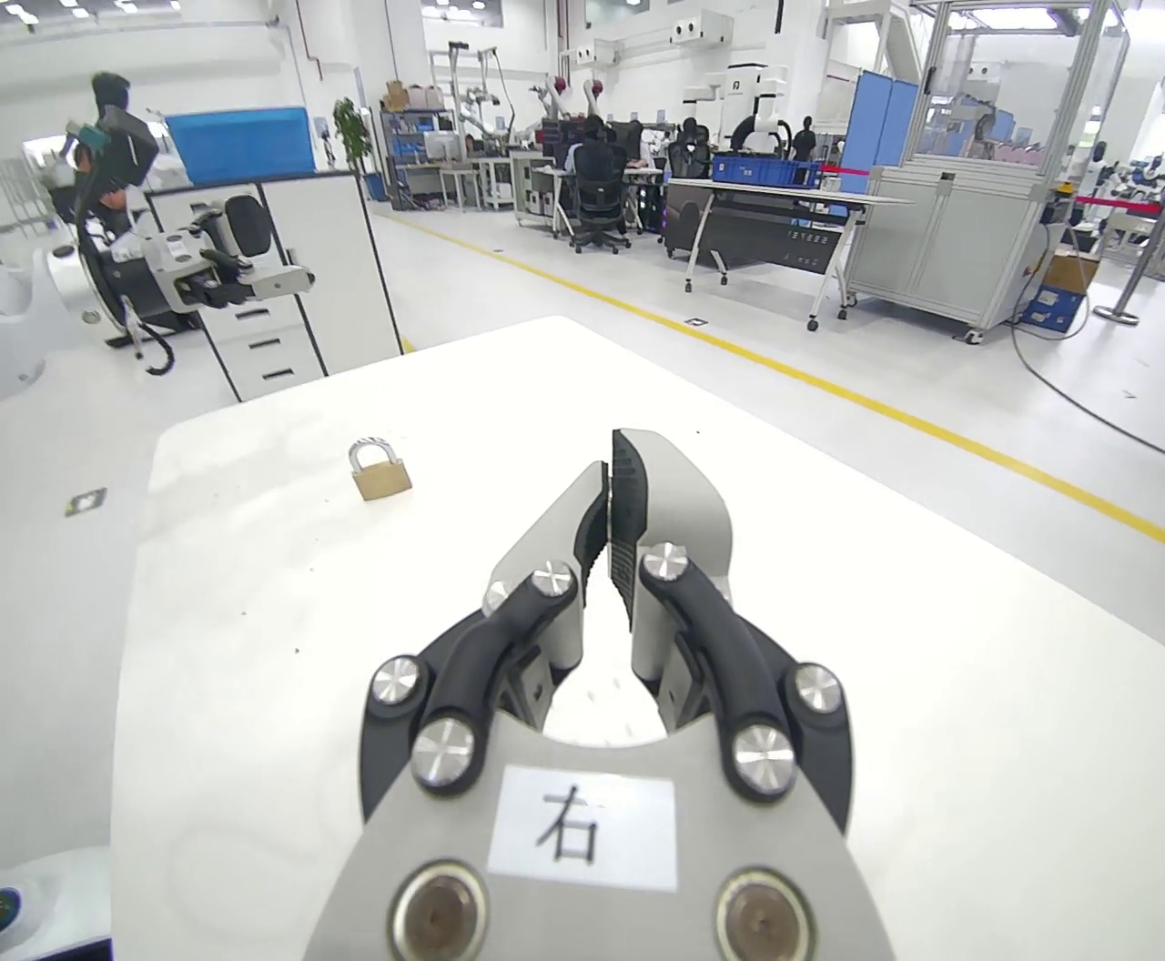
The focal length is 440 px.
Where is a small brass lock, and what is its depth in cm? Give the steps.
Location: (379, 470)
Opposite edges: (352, 477), (399, 458)
Size in the image = sqrt((399 - 352)^2 + (477 - 458)^2) = 51 px
Real size: about 4.6 cm
Distance from the camera = focal length * real size / size in the image = 440 * 4.6 / 51 = 39.7 cm
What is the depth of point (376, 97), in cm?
517.5
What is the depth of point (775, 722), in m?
0.064
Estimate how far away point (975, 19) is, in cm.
193.7
